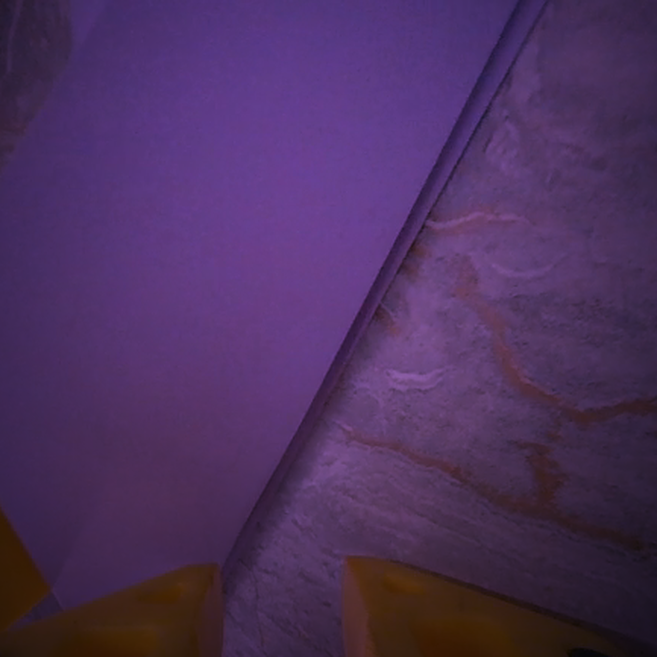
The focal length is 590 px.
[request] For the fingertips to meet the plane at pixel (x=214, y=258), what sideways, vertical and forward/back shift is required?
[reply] left: 1.1 centimeters; up: 4.8 centimeters; forward: 2.0 centimeters
